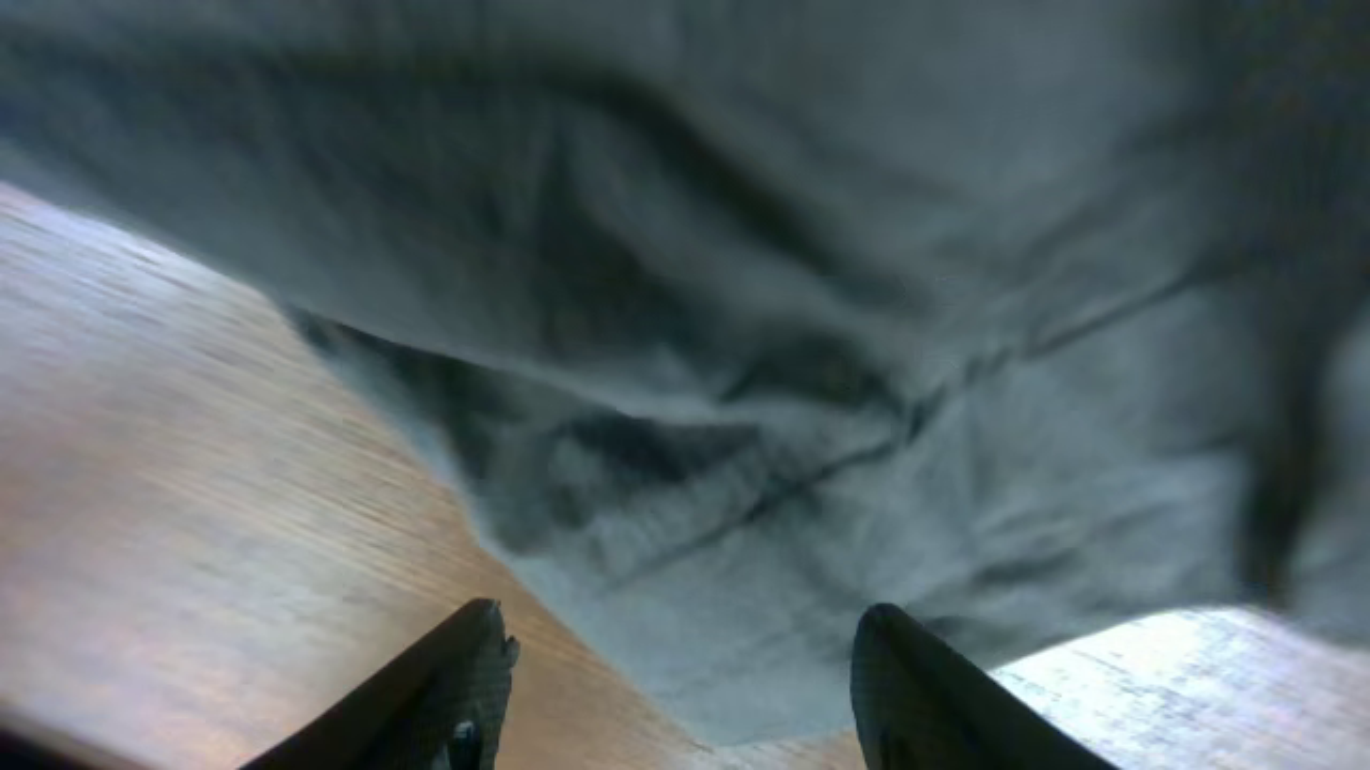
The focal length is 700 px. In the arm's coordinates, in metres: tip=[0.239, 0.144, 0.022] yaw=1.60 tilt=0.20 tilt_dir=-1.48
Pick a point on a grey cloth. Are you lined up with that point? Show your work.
Grey cloth: pixel (707, 386)
Going straight down, the gripper lands at: (714, 505)
Gap right in the image ≈ -0.001 m
Gap up in the image ≈ 0.024 m
Image right, in the arm's axes = (cos(yaw), sin(yaw)) = (cos(1.60), sin(1.60)) = (-0.029, 1.000)
Image up, in the arm's axes = (-sin(yaw), cos(yaw)) = (-1.000, -0.029)
Move = gap right × image right + gap up × image up = -0.001 × (-0.029, 1.000) + 0.024 × (-1.000, -0.029) = (-0.024, -0.002) m
Goal = tip + move = (0.239, 0.144) + (-0.024, -0.002) = (0.215, 0.142) m
Length of the move = √((-0.024)² + (-0.002)²) = 0.024 m
Lined up (within 0.02 m)? 0.024 ≥ 0.02, so no
